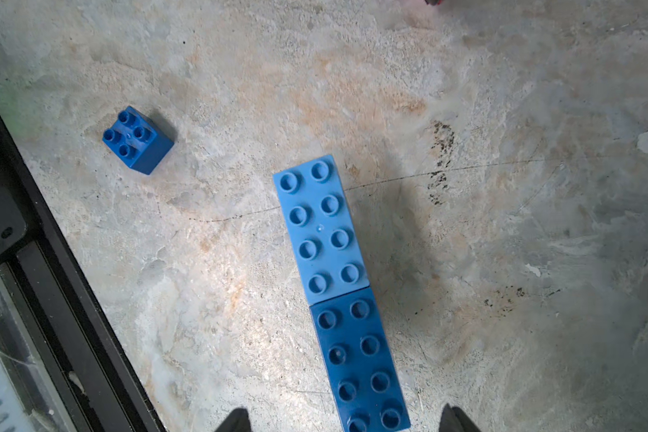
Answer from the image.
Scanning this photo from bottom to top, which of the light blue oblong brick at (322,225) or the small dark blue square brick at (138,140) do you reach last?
the small dark blue square brick

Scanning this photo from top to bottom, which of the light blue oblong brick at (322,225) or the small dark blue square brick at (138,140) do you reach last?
the light blue oblong brick

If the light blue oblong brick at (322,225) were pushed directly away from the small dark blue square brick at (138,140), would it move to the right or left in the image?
right

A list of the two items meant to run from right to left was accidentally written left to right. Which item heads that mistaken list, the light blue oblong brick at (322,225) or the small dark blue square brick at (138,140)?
the small dark blue square brick

